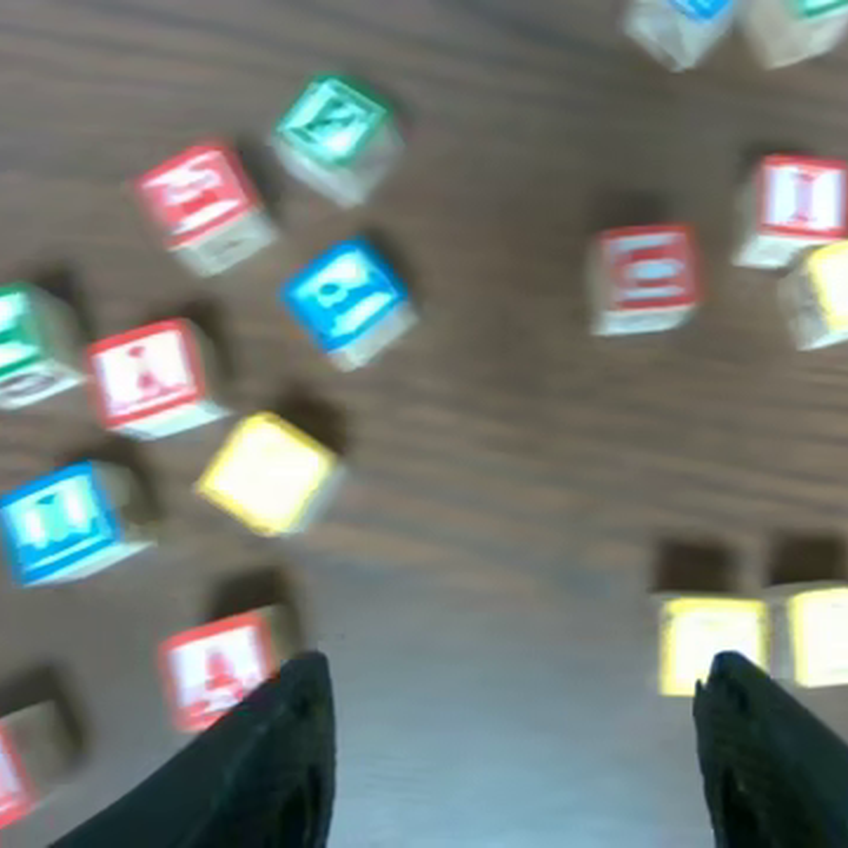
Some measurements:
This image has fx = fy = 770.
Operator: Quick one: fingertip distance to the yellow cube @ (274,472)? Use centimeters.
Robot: That's about 17.3 centimeters.
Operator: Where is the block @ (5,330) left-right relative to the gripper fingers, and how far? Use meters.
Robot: I'd say 0.168 meters to the left.
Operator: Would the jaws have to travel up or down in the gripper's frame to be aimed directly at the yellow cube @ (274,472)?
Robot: You'd move down.
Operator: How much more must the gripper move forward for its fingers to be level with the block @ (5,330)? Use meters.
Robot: 0.169 meters from the fingertips.
